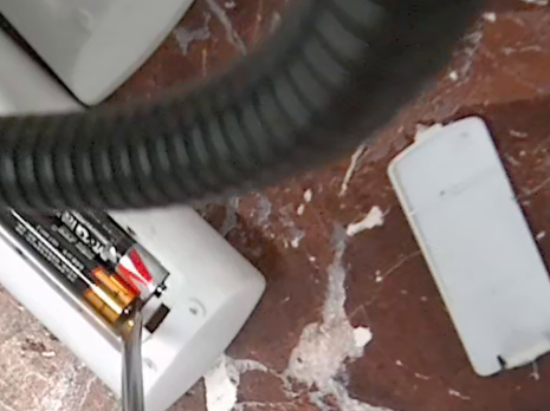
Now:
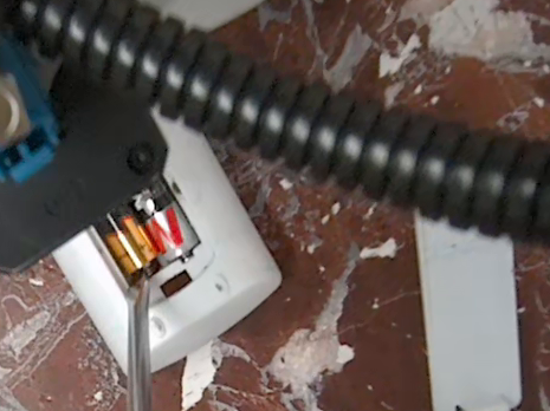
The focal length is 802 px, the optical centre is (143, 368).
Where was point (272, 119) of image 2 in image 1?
moved
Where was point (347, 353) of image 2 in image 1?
[364, 335]
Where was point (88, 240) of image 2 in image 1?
[62, 302]
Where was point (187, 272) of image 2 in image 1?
[164, 304]
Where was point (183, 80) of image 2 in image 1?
moved
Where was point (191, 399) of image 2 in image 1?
out of view
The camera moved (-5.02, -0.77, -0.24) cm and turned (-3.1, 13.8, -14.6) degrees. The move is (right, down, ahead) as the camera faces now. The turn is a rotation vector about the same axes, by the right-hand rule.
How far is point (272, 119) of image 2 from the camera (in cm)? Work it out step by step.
Match in image 1: it moved, so can't triangulate
Depth by eye ≈ 8.5 cm
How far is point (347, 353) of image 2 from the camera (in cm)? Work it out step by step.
Match in image 1: (364, 335)
Lens distortion: small
With the camera's turn undone = (364, 335) rotated by (3.1, -13.8, 14.6) degrees = (174, 325)
Disparity in x = 174 - 347 = -173 px
Pixels from centre = 174 - 143 = 31 px
Depth = (focal length × move right - pixels from centre × move ahead) / disparity = (802 × (-5.02) - 31 × (-0.24)) / (-173) = (-4026.04 - (-7.44)) / (-173) = -4018.6 / (-173) = 23.2 cm
